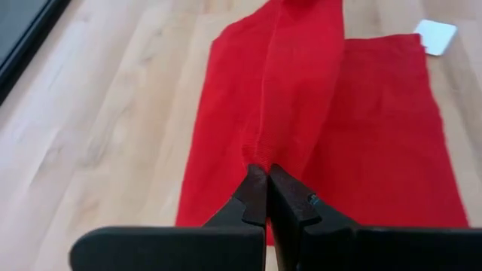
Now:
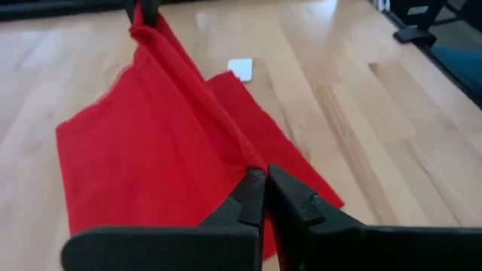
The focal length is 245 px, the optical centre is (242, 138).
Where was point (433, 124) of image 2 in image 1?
out of view
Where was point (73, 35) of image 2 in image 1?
out of view
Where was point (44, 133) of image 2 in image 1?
[154, 49]
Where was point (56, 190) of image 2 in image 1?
[164, 97]
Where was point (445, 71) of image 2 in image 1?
out of view
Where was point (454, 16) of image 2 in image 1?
out of view
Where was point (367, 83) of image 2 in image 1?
out of view
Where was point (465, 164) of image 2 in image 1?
out of view
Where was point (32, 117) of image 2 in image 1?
[145, 35]
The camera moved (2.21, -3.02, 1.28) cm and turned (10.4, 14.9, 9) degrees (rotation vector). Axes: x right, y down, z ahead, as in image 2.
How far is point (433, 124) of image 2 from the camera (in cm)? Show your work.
Same point in image 1: out of view, so can't triangulate
Estimated depth: about 27.7 cm
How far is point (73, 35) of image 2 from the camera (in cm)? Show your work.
Same point in image 1: out of view, so can't triangulate
Estimated depth: about 41.9 cm
